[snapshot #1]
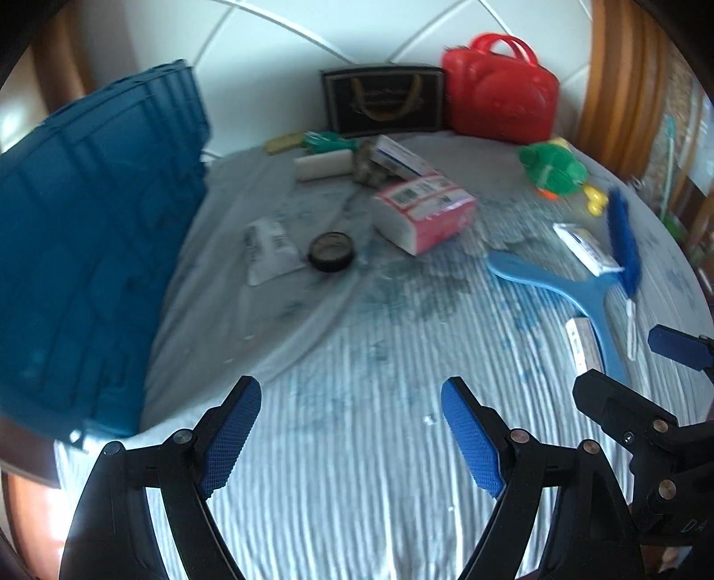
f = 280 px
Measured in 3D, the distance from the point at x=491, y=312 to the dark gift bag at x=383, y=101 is 20.2 inches.
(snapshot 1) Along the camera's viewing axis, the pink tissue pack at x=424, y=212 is 11.6 inches out.
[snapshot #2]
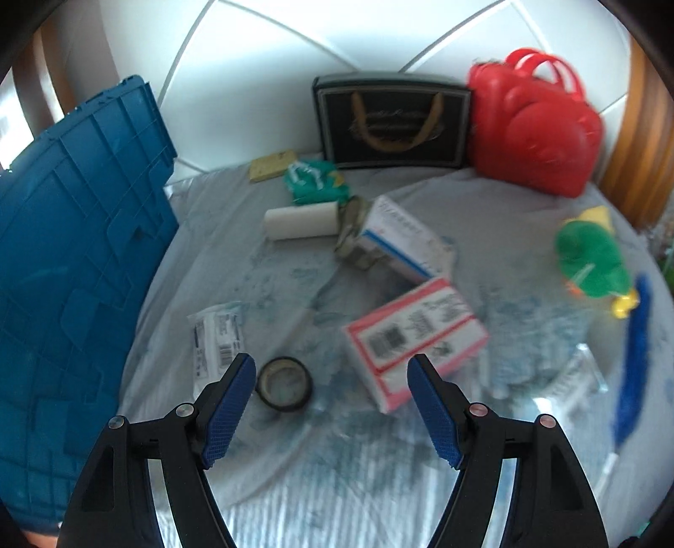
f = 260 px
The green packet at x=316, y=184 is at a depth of 15.6 inches.
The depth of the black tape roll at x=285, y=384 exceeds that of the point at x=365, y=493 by 2.9 inches.
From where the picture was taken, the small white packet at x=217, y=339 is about 11.2 inches away.
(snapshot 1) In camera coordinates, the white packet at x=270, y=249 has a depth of 13.3 inches.
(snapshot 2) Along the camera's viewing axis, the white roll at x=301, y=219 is 13.8 inches out.
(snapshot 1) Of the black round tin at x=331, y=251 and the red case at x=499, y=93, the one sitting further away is the red case.
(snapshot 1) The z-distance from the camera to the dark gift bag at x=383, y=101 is 19.2 inches.
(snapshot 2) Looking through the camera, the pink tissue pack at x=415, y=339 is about 8.2 inches away.
